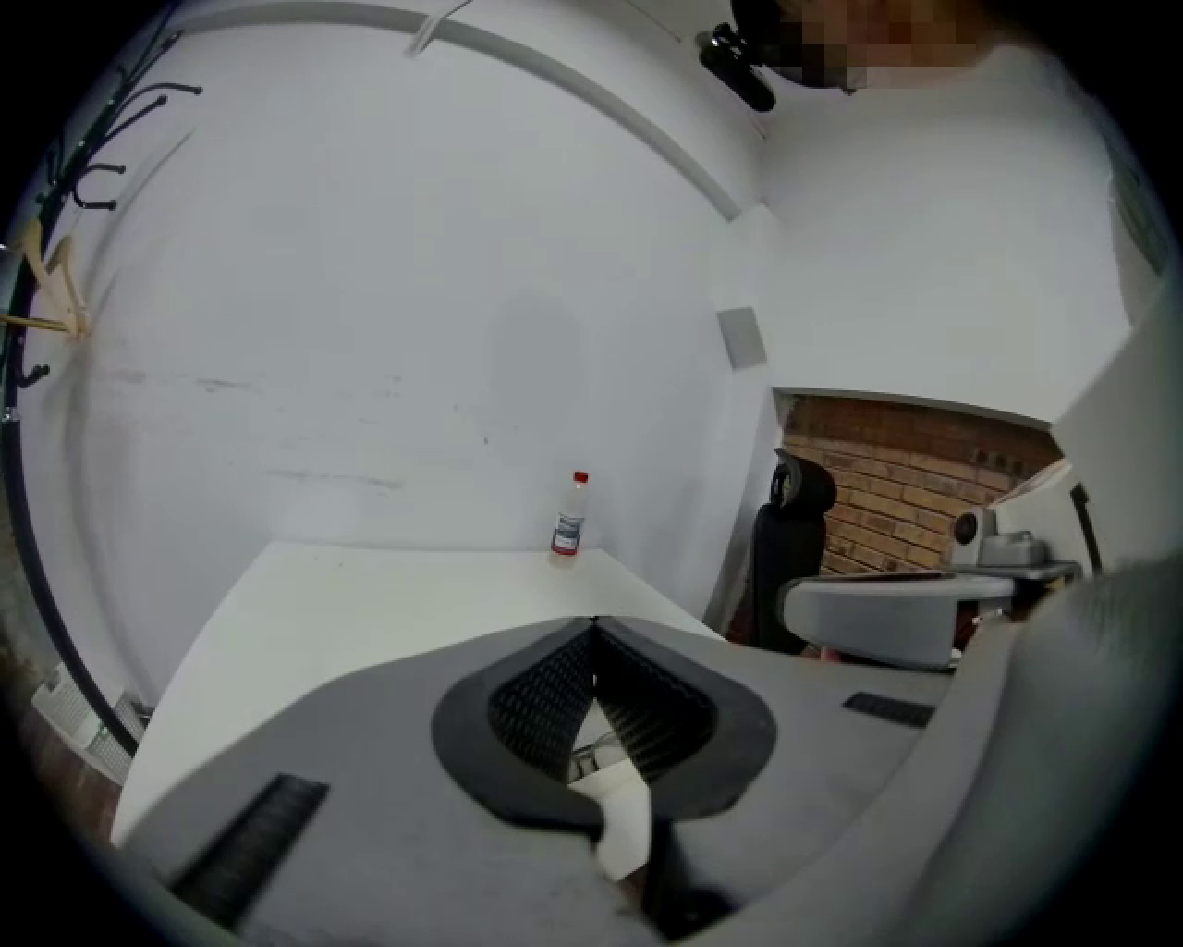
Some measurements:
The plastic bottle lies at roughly 24.9 inches from the camera.
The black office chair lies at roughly 24.7 inches from the camera.
